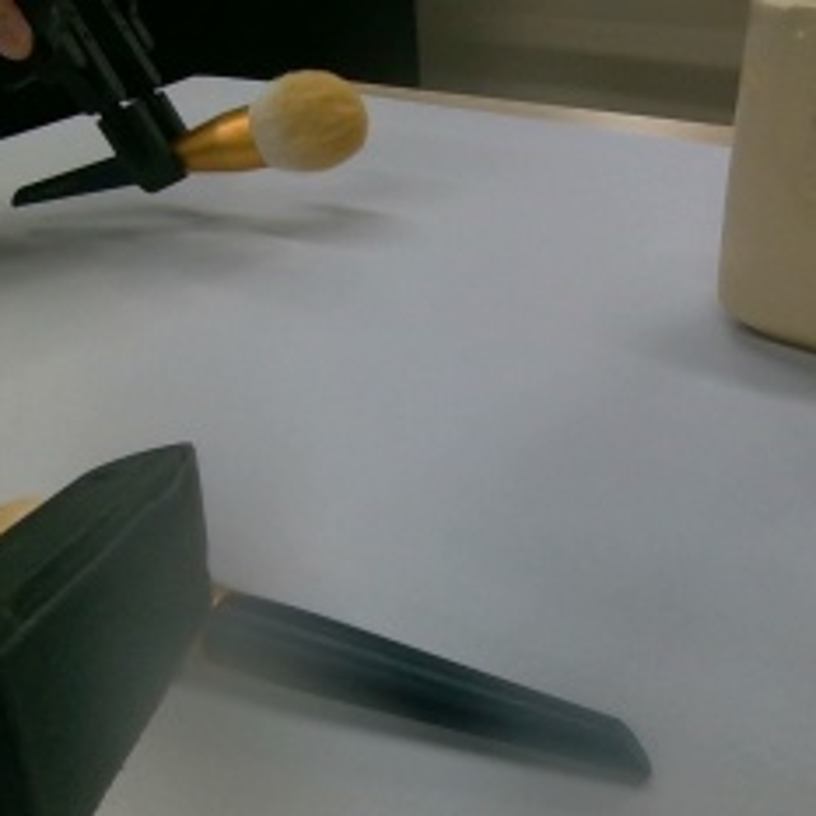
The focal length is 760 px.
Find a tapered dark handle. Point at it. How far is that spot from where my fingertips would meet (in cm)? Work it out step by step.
Where the fingertips would meet: pixel (563, 463), depth ≈ 11.2 cm
Tapered dark handle: pixel (278, 642), depth ≈ 17.0 cm
Forward = object depth − fingertip depth = 17.0 − 11.2 = 5.8 cm
Right of the fingertips ≈ -5.9 cm
Down from the fingertips ≈ 4.4 cm
Distance = √(forward² + right² + down²) = √(5.8² + (-5.9)² + 4.4²) = 9.4 cm
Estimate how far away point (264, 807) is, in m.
0.15
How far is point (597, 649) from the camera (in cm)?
17.5
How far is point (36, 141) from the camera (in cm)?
53.2
